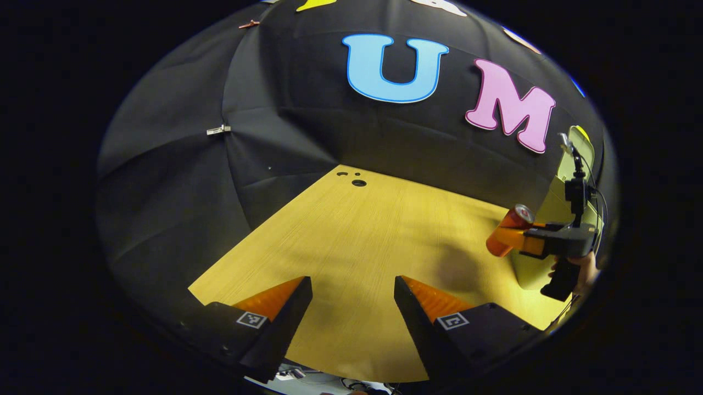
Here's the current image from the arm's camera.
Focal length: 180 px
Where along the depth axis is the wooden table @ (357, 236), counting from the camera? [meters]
0.42 meters
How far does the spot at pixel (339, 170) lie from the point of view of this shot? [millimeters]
757 millimeters
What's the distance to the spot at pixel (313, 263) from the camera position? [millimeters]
337 millimeters
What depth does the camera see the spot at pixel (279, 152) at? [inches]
26 inches
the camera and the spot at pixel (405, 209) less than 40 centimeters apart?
No
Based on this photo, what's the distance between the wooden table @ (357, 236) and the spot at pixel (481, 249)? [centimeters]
37 centimeters
